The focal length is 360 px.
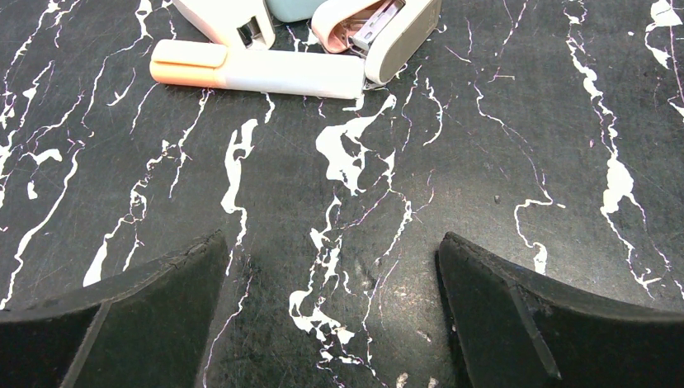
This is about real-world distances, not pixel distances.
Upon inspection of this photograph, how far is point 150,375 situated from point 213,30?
0.17 meters

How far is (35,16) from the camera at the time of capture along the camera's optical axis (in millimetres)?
232

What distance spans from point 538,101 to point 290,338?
16.3 cm

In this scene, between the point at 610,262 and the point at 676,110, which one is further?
the point at 676,110

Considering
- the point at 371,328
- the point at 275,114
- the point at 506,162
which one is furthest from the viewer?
the point at 275,114

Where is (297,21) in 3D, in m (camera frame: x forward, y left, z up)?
(0.210, 0.026, 0.101)

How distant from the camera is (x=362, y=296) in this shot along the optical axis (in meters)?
0.15

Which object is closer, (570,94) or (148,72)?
(570,94)

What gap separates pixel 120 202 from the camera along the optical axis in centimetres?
17.6

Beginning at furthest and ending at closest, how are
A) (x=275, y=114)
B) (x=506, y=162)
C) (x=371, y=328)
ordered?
(x=275, y=114) > (x=506, y=162) > (x=371, y=328)

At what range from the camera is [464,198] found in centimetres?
16.2

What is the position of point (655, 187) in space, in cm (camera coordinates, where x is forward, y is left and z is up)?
(15.7, -13.8, 0.3)

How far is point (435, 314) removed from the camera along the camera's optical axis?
0.14 m

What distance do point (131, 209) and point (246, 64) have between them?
0.305 feet

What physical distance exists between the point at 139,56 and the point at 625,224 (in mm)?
268

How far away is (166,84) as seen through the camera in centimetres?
20.2

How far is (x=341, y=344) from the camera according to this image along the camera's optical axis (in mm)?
144

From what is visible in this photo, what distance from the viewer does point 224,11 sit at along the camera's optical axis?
184 millimetres

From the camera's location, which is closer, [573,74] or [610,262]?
[610,262]

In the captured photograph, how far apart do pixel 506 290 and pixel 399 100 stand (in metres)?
0.12

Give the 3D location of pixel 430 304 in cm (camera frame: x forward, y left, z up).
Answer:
(14.7, -3.6, -4.5)

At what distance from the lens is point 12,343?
1.89 inches

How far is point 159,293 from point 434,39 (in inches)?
7.22
